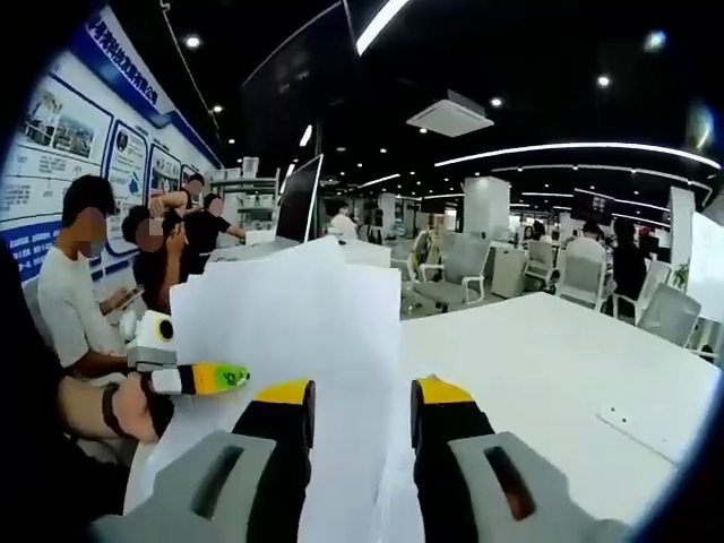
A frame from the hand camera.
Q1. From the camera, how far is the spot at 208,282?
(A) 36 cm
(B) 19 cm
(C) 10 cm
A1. B

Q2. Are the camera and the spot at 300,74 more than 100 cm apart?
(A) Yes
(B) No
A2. B

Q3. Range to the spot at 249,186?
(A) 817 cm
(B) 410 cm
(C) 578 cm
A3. B

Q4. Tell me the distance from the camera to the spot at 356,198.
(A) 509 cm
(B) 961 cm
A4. A

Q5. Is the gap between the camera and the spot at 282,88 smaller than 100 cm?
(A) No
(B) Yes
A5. B

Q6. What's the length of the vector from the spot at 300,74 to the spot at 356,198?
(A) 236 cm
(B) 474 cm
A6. B

